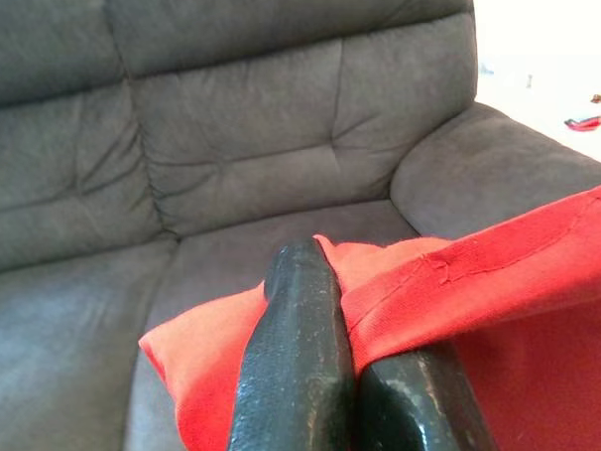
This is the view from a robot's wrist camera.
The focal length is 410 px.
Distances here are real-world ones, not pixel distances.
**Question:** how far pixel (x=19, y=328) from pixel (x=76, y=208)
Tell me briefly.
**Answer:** Estimated: 10.5 inches.

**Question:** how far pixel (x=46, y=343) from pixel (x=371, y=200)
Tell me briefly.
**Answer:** Estimated: 24.4 inches.

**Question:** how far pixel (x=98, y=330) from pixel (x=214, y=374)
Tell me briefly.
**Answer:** Estimated: 24.2 inches.

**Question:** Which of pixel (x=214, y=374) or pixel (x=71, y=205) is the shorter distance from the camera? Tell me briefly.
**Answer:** Pixel (x=214, y=374) is the nearer one.

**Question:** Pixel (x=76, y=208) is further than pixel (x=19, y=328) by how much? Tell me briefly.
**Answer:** Something like 7.1 inches.

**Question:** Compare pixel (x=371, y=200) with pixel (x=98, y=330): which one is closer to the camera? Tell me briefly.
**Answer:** Pixel (x=98, y=330) is closest.

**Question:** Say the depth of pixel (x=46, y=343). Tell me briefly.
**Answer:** Around 23.4 inches.

